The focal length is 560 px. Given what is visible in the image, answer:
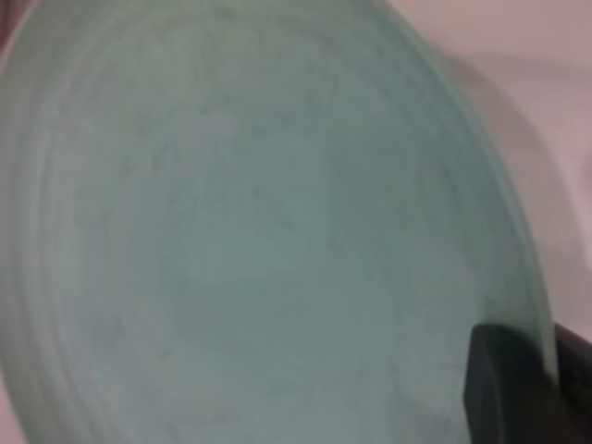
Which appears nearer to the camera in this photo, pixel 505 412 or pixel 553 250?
pixel 505 412

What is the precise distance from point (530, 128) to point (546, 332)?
0.095 metres

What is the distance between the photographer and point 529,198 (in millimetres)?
195

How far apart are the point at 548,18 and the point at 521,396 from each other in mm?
142

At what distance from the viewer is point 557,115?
0.621 ft

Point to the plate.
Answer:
[259,231]

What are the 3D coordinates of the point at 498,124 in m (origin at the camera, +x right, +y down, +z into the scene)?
(0.072, -0.036, 0.198)

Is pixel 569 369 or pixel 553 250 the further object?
pixel 553 250

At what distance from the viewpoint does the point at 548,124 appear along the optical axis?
0.625 ft

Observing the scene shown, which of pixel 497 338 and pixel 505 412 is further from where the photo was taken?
pixel 497 338

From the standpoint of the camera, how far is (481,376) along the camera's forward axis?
0.104 m

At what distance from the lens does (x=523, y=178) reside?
0.196 m

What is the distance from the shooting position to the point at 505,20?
193 mm

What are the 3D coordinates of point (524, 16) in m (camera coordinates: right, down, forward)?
(0.078, -0.071, 0.191)

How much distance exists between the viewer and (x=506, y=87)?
19.6 centimetres

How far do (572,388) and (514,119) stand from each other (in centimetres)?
11.2

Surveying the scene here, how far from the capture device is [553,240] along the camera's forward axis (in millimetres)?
192
